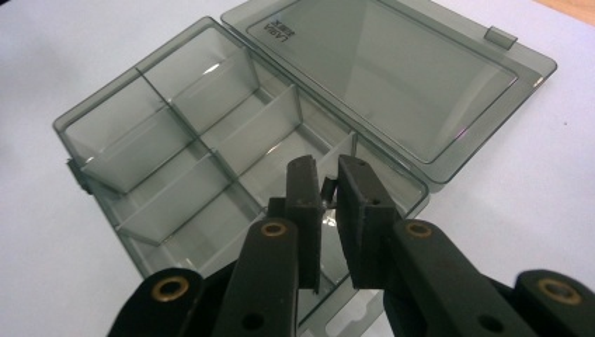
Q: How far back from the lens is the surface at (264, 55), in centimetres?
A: 20 centimetres
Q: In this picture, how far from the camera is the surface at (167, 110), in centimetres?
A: 19 centimetres
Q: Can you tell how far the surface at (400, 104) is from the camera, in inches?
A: 8 inches
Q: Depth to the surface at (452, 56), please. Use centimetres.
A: 22 centimetres
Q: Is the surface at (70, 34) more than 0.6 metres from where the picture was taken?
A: no
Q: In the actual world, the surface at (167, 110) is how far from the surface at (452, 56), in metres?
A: 0.20 metres
